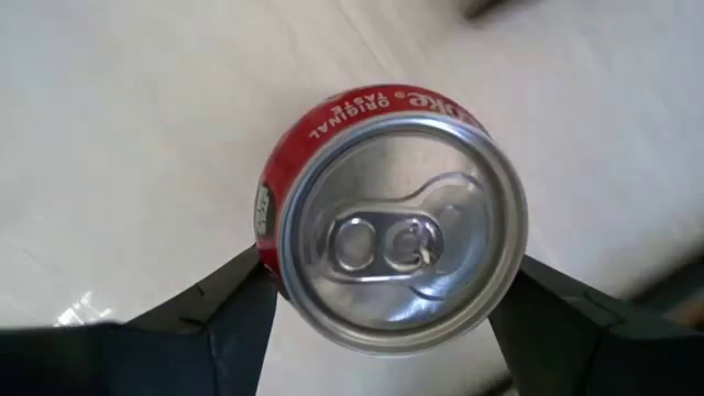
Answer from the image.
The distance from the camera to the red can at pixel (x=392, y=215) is 7.3 cm.
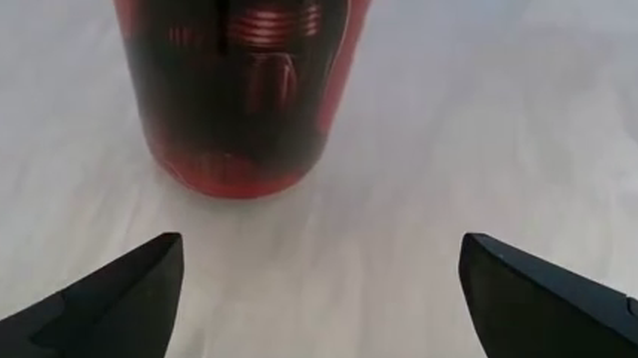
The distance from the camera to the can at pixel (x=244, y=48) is 10.2 cm.
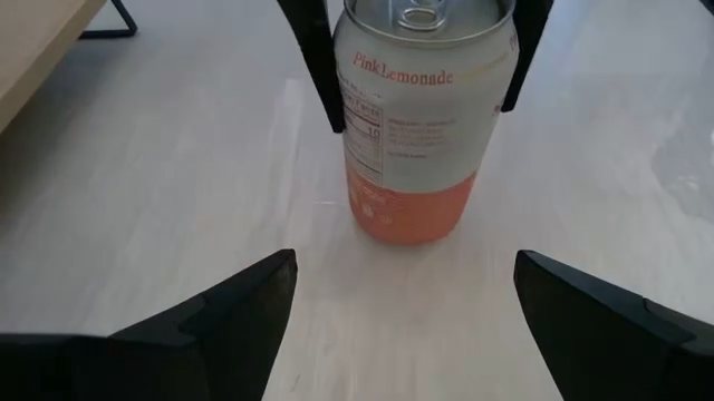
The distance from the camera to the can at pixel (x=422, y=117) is 12.1 cm.
